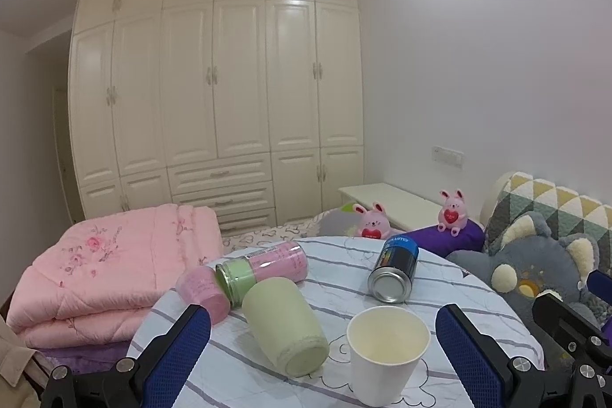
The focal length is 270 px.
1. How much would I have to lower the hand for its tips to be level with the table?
168 mm
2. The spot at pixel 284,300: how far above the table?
64 mm
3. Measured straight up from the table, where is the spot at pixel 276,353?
39 mm
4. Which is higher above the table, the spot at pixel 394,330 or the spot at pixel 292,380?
the spot at pixel 394,330
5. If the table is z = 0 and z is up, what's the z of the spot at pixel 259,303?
61 mm
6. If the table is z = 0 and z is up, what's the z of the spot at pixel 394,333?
54 mm
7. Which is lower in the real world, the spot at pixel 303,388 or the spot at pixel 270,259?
the spot at pixel 303,388
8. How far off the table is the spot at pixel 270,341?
44 mm
